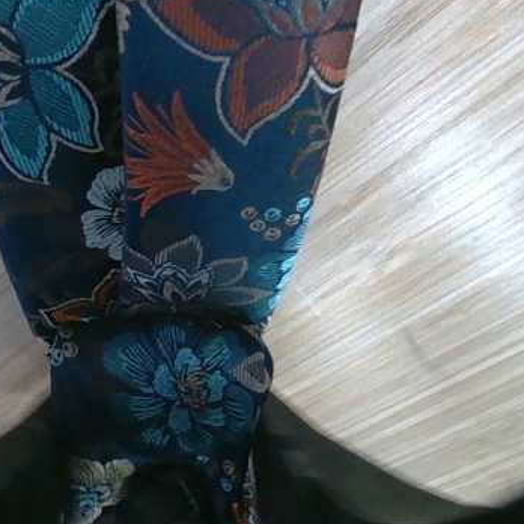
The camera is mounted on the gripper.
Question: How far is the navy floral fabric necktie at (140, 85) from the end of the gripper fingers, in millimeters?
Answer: Distance is 91 mm.

